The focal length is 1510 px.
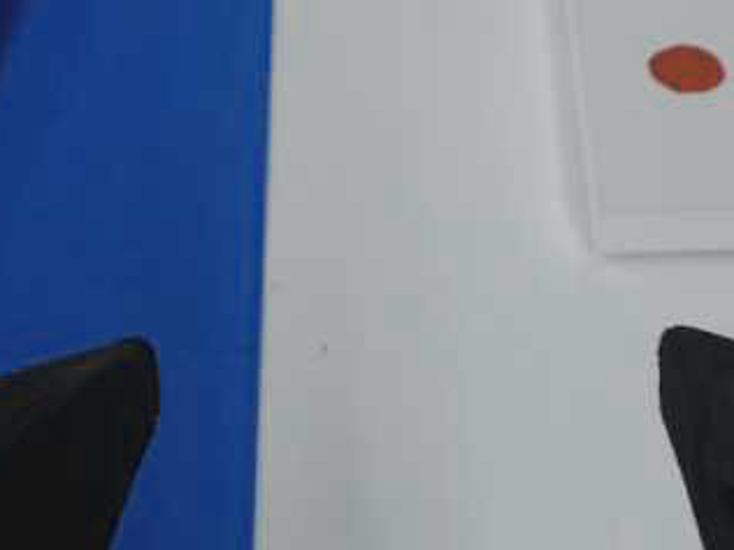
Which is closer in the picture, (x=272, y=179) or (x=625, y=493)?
(x=625, y=493)

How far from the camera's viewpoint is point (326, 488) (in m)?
0.340

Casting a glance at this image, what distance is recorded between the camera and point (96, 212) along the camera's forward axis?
1.331ft

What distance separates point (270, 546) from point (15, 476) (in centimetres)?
22.1

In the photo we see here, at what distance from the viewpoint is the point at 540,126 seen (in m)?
0.411

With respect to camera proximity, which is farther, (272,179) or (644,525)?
(272,179)

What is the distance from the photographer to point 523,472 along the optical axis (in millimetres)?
340

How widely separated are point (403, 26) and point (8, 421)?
0.335 m

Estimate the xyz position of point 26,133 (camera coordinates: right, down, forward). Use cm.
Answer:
(-9.5, -4.0, 42.7)

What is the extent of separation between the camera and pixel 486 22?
17.29 inches

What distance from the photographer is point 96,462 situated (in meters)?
0.138

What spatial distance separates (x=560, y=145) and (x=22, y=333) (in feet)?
0.490

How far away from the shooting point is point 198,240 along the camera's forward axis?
39.8 centimetres

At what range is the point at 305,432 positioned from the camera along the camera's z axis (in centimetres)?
35.1

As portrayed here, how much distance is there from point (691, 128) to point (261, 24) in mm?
139

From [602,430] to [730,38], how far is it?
0.121m

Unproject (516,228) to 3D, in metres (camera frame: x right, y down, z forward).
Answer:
(0.039, -0.012, 0.388)

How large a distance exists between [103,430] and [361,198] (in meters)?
0.261

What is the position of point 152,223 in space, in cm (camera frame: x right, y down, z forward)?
(-5.7, -1.4, 40.2)

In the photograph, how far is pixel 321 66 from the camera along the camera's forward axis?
43.1cm

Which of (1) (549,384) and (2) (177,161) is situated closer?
(1) (549,384)
